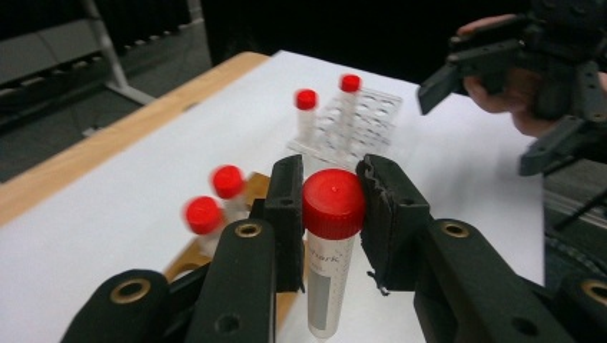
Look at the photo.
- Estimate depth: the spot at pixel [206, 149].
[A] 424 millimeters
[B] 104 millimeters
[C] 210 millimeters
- [A] 424 millimeters
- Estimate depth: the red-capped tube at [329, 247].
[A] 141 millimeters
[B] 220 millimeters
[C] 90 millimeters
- [C] 90 millimeters
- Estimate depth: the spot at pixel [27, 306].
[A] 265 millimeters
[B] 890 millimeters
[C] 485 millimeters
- [A] 265 millimeters
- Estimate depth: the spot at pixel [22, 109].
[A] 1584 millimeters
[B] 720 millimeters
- [A] 1584 millimeters
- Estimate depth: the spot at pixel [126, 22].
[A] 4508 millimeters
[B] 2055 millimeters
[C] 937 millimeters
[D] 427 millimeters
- [B] 2055 millimeters
